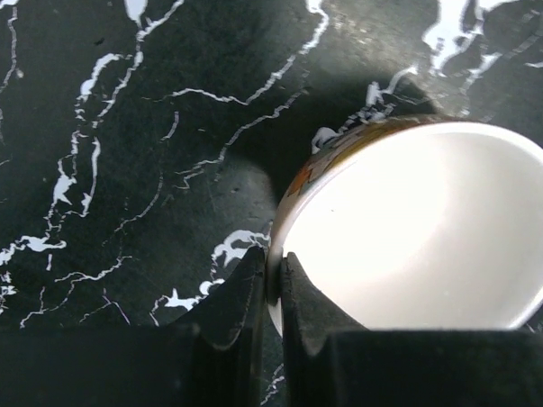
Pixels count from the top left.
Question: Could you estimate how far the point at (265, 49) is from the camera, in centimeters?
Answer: 16.6 centimeters.

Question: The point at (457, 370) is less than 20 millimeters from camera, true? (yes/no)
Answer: No.

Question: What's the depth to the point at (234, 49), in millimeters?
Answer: 167 millimeters.

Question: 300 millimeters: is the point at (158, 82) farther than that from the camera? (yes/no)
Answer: No.

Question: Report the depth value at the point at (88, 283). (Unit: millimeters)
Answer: 220 millimeters.

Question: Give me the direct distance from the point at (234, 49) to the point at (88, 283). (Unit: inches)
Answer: 5.9 inches.

